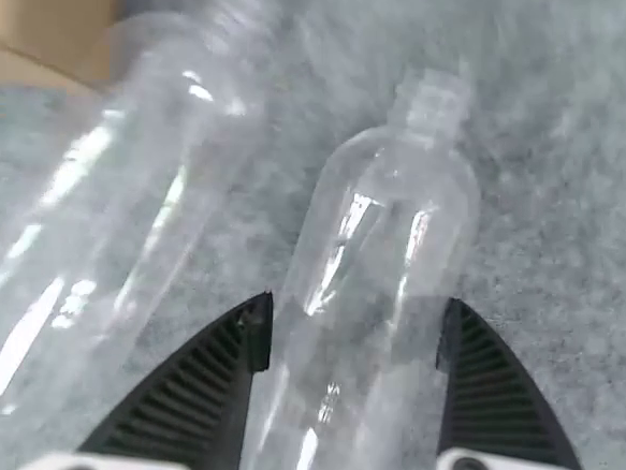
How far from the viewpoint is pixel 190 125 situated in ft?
0.486

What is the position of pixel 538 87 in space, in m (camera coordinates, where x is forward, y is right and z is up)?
(0.150, 0.070, 0.046)

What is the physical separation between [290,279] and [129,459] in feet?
0.255

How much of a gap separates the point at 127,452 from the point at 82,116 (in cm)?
10.5

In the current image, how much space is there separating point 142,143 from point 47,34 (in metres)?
0.036

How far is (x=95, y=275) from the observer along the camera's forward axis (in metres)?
0.153

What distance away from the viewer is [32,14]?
4.98 inches

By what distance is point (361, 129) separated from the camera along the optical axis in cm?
14.9

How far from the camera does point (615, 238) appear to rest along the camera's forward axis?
0.510ft

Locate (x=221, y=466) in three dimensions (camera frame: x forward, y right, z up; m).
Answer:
(0.092, -0.017, -0.043)

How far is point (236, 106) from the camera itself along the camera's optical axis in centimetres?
14.8

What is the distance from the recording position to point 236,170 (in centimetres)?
14.9

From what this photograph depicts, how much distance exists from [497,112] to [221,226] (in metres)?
0.093

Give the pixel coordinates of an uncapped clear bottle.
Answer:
(391, 213)

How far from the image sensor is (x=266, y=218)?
0.151m
